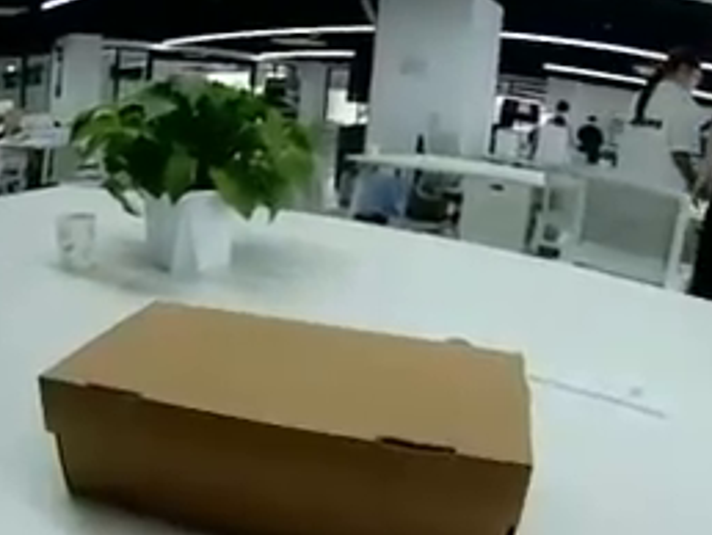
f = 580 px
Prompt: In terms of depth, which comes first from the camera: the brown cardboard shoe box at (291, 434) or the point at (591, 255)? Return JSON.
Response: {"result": "brown cardboard shoe box at (291, 434)"}

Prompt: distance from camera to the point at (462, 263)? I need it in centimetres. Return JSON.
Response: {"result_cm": 107.2}

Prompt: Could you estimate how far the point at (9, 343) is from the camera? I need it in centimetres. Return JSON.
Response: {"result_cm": 57.3}

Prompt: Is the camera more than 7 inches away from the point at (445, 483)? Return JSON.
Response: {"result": true}

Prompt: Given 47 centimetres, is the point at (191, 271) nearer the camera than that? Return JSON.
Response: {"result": false}

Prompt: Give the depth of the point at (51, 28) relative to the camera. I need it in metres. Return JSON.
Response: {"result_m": 5.978}

